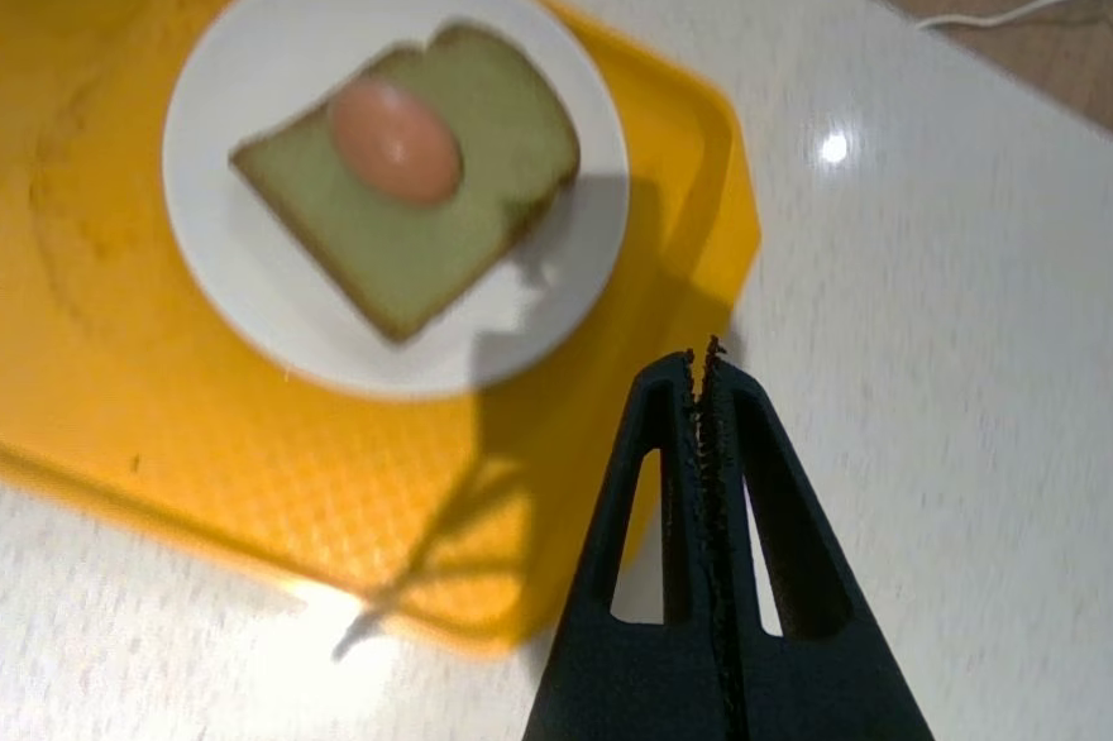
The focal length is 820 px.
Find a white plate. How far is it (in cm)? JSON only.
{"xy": [323, 15], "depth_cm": 36.2}
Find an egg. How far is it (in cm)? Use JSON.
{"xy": [390, 133], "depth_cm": 33.4}
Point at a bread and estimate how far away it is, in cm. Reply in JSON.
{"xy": [406, 253], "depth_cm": 35.9}
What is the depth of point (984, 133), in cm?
45.0
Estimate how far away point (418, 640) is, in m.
0.378
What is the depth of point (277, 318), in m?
0.356
